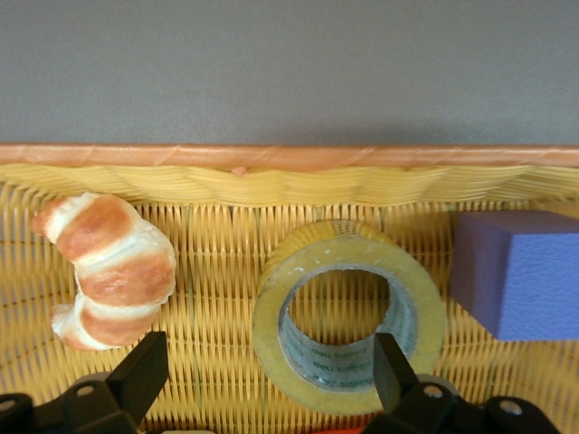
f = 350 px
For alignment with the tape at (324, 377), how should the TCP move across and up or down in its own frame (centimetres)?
right 3 centimetres, then down 4 centimetres
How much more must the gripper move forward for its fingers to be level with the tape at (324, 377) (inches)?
2 inches
